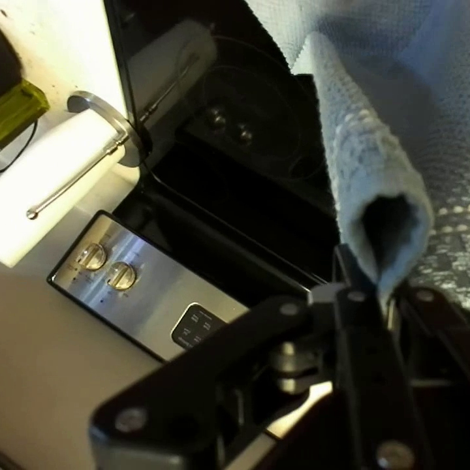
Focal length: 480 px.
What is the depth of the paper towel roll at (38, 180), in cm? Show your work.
Real span ≈ 11.3 cm
Endpoints: (18, 160), (68, 210)
Span in pixels = √((68 − 18)² + (210 − 160)²) = 71 px
Distance from the camera = focal length × real span ÷ span in pixels = 480 × 11.3 ÷ 71 = 76.4 cm
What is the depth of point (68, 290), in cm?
85.7
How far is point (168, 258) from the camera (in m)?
0.871
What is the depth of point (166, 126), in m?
0.782
